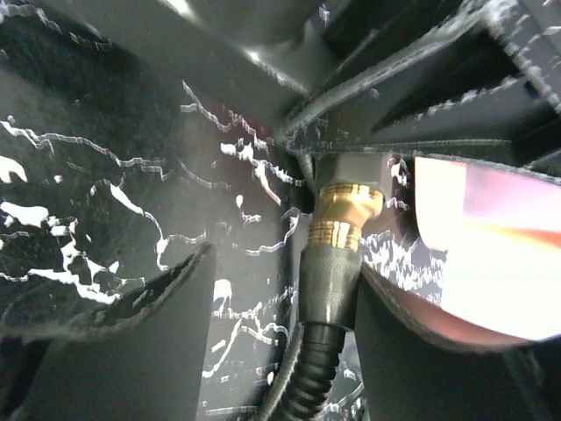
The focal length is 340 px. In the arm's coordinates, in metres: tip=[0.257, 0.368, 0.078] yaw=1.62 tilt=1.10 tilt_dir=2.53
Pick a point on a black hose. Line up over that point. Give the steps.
Black hose: at (304, 398)
Spot straight below the gripper: (190, 243)
Offset right in the image ≈ -0.032 m (measured parallel to the ground, though from here the point appears right of the landing spot)
Offset up in the image ≈ -0.033 m
Image right, in the arm's axes = (cos(yaw), sin(yaw)) = (cos(1.62), sin(1.62)) = (-0.049, 0.999)
Image up, in the arm's axes = (-sin(yaw), cos(yaw)) = (-0.999, -0.049)
Move = offset right × image right + offset up × image up = -0.032 × (-0.049, 0.999) + (-0.033) × (-0.999, -0.049) = (0.035, -0.030) m
Goal = tip + move = (0.257, 0.368) + (0.035, -0.030) = (0.292, 0.338) m
Length of the move = √(0.035² + (-0.030)²) = 0.046 m
Lined up before the move (within 0.02 m)? 0.046 ≥ 0.02, so no
